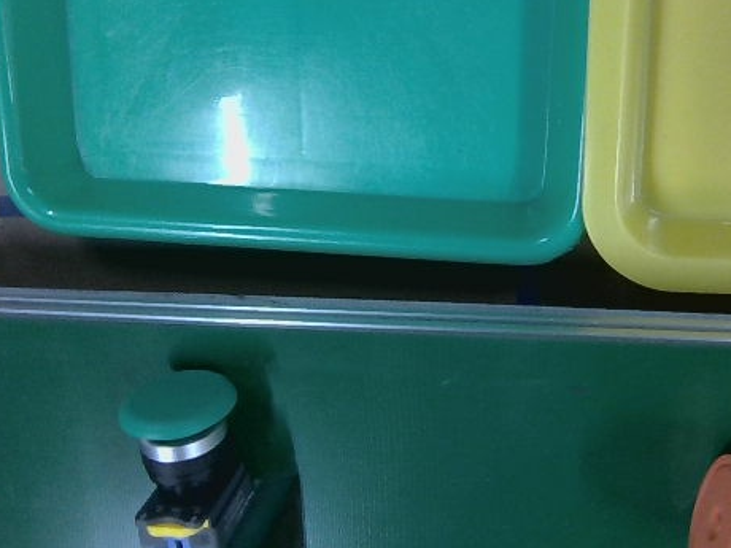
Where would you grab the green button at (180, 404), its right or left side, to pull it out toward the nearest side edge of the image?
left

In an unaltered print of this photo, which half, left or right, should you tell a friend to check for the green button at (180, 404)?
left

